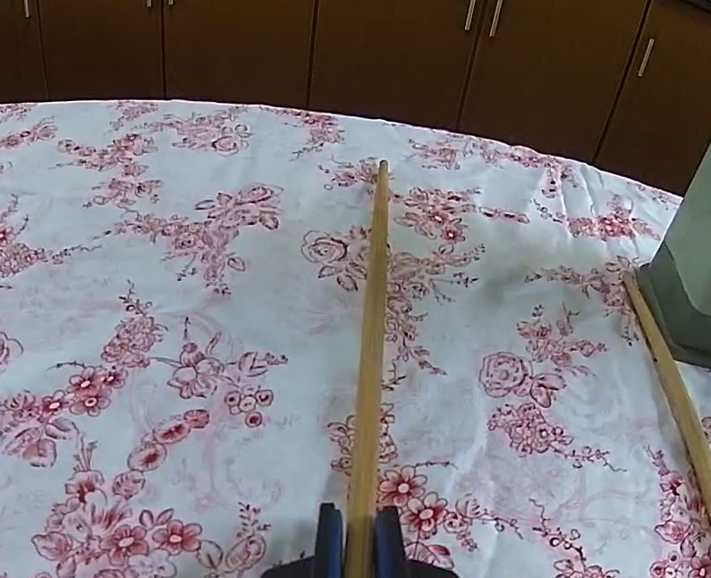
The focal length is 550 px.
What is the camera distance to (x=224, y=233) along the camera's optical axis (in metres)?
0.202

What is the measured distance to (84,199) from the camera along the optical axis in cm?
21.3

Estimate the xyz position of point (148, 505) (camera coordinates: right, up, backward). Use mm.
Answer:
(-50, -50, -118)

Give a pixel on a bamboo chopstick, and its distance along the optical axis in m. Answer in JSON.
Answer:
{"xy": [368, 361], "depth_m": 0.161}

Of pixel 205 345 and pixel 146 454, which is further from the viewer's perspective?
pixel 205 345

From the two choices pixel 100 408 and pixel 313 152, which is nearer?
pixel 100 408

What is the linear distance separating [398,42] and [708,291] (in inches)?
46.30

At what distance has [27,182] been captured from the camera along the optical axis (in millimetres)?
222

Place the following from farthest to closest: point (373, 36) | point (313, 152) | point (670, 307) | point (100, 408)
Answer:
1. point (373, 36)
2. point (313, 152)
3. point (670, 307)
4. point (100, 408)

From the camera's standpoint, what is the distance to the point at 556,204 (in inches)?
10.03

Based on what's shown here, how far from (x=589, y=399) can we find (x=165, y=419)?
5.05 inches

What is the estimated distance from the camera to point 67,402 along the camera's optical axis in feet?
0.450

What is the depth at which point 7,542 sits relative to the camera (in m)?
0.103

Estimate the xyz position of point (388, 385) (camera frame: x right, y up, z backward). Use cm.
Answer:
(1.0, -2.7, -15.6)

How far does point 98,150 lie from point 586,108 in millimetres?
1262

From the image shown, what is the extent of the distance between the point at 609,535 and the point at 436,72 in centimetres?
125.5

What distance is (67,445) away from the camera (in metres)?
0.126

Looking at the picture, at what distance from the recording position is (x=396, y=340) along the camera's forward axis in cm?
17.1
